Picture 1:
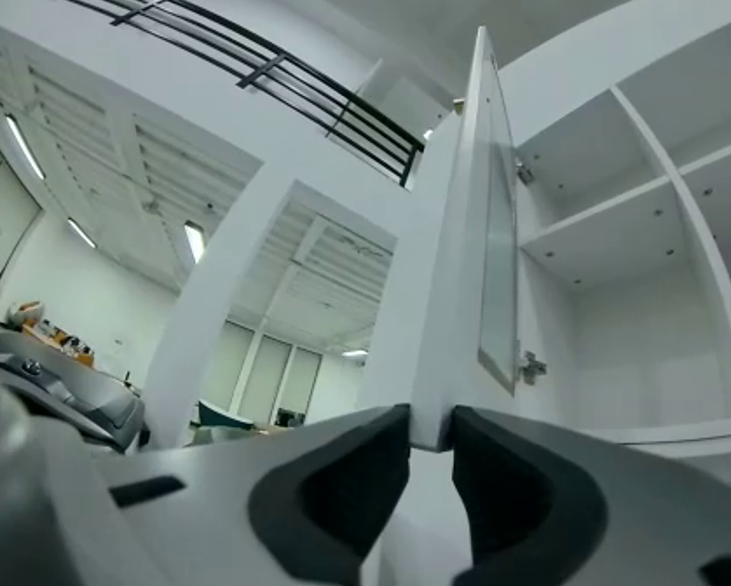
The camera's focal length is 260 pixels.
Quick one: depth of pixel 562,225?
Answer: Approximately 0.34 metres.
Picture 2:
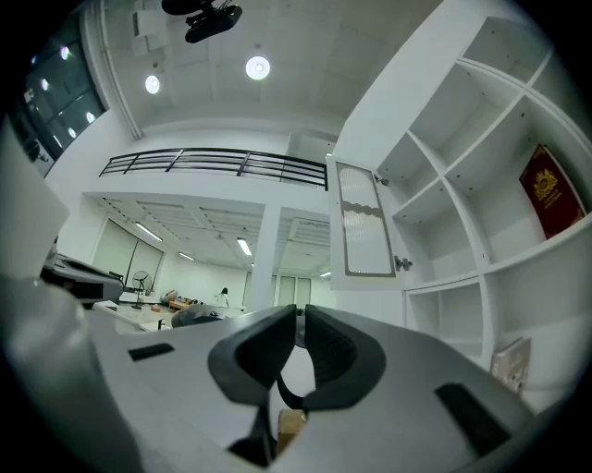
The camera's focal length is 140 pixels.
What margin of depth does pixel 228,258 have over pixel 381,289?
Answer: Approximately 4.89 metres.
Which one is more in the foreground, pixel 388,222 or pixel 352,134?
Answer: Pixel 388,222.
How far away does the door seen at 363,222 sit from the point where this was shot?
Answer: Approximately 0.52 metres.
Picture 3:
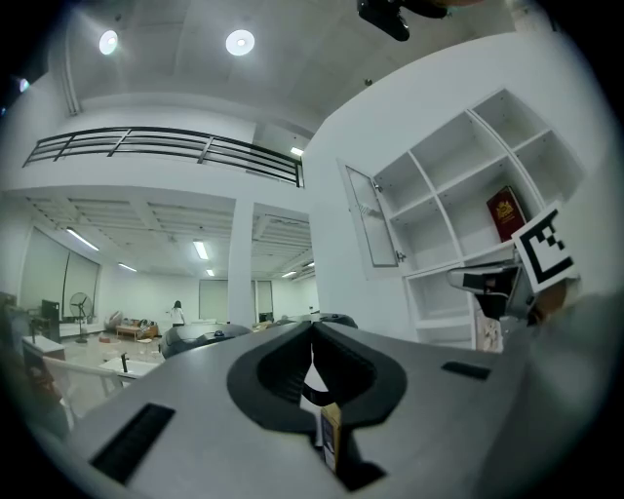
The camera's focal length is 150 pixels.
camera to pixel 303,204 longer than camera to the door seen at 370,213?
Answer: Yes.
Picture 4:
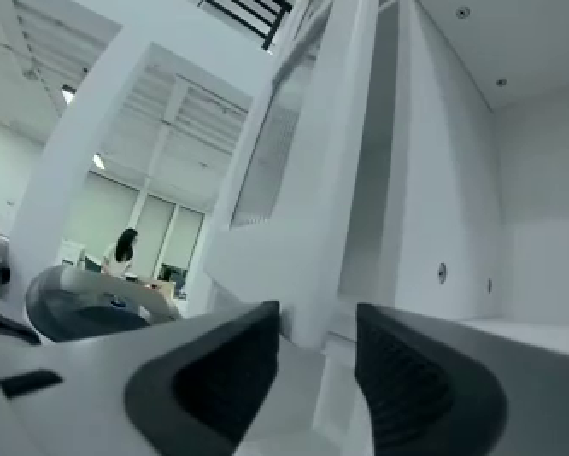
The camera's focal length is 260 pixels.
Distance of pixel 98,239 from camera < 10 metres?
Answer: Yes.
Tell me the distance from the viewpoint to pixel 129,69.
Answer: Approximately 1.24 metres.
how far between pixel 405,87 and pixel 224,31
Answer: Approximately 1.95 metres.
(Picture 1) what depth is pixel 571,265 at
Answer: Approximately 0.41 metres.
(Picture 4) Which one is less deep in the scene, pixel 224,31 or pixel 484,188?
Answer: Pixel 484,188.
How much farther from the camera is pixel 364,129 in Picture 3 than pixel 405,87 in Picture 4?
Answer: 1.08 metres.
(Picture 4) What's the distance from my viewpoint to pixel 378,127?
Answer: Approximately 0.44 metres.
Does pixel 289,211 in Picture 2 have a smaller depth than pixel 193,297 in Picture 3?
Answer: Yes.
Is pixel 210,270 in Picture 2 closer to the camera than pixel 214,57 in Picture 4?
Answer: No.
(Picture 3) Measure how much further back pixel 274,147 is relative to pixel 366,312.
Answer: Approximately 2.36 metres.
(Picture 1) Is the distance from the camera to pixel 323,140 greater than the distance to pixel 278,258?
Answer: No.
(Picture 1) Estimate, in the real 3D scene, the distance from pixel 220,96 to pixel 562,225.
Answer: Approximately 2.08 metres.
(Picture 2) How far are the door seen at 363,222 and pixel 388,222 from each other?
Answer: Approximately 0.14 metres.
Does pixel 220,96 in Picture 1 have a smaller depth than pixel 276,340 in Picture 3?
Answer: No.
